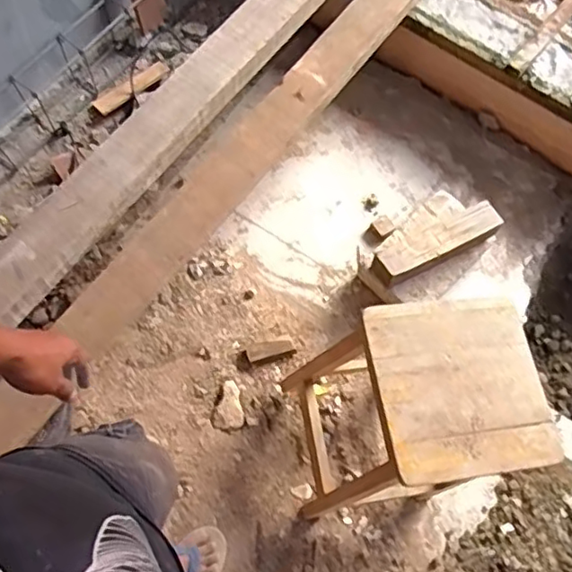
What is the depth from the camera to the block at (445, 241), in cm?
151.7
